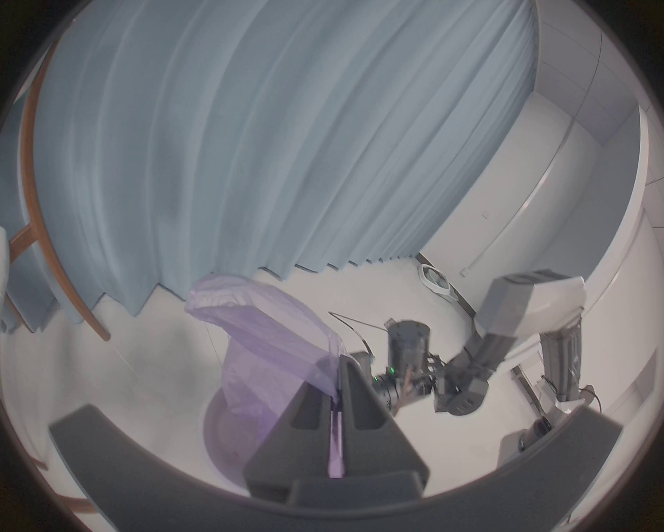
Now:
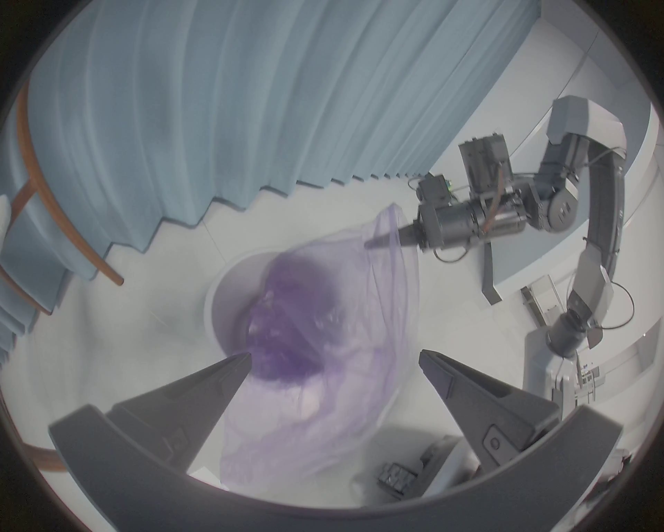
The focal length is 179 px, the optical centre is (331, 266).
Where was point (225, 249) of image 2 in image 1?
[214, 329]
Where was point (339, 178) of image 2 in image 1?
[334, 263]
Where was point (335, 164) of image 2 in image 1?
[332, 253]
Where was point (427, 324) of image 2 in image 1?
[408, 417]
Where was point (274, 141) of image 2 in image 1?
[278, 229]
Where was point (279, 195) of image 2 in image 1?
[275, 277]
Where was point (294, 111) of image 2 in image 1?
[301, 205]
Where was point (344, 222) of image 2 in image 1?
[334, 311]
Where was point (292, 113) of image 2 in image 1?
[299, 207]
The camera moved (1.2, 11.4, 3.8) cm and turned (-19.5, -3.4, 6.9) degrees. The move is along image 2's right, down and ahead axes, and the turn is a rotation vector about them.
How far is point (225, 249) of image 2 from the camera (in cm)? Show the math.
Match in image 1: (214, 329)
Lens distortion: too large to triangulate
Estimated depth ~ 50.9 cm
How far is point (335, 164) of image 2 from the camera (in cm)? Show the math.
Match in image 1: (332, 253)
Lens distortion: too large to triangulate
Estimated depth ~ 74.9 cm
